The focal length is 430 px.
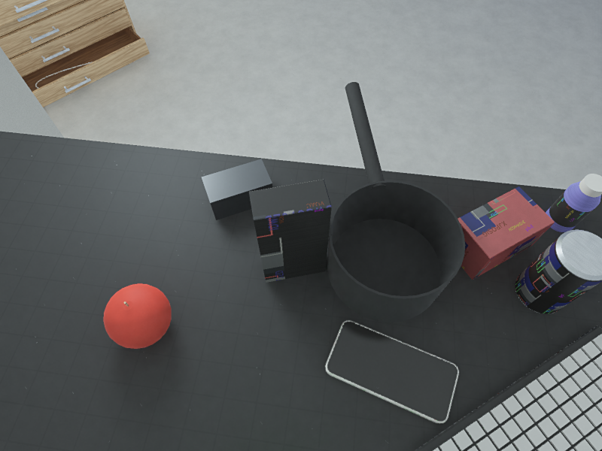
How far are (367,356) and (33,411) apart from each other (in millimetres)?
418

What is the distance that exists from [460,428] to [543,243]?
1.008 feet

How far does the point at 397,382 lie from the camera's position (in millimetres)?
532

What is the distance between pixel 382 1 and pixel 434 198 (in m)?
2.066

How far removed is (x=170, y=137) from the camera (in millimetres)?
1795

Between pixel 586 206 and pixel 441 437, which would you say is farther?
pixel 586 206

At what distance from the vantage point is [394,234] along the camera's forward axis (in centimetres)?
64.5

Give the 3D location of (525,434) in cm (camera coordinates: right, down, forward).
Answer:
(26.0, 24.3, 49.7)

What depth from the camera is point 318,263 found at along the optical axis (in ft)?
1.935

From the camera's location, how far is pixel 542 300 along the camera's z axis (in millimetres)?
554

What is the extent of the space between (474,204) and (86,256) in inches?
23.48

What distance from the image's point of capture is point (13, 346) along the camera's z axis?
0.567 metres

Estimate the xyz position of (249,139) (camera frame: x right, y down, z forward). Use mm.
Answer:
(-215, -359, 1788)

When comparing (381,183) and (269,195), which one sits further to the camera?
(381,183)

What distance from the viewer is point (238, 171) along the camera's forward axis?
0.651 meters

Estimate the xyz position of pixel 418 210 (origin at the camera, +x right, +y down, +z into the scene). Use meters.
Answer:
(0.168, -0.022, 0.611)

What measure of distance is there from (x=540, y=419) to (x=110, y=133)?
180.6cm

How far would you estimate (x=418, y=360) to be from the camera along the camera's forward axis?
54.6 cm

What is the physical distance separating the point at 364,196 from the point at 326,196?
5.35 inches

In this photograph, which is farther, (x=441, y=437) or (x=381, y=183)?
(x=381, y=183)

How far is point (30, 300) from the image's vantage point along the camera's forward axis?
0.600m
